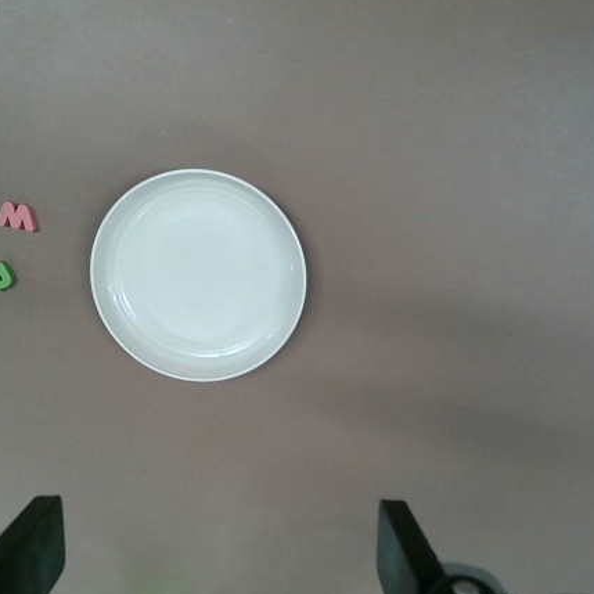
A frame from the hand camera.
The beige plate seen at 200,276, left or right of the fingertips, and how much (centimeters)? Approximately 4.4 cm to the left.
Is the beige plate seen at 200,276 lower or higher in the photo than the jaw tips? In the photo, the beige plate seen at 200,276 appears higher than the jaw tips.
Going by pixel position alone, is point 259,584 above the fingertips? No.
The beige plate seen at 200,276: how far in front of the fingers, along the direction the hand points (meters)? Still 0.356 m.
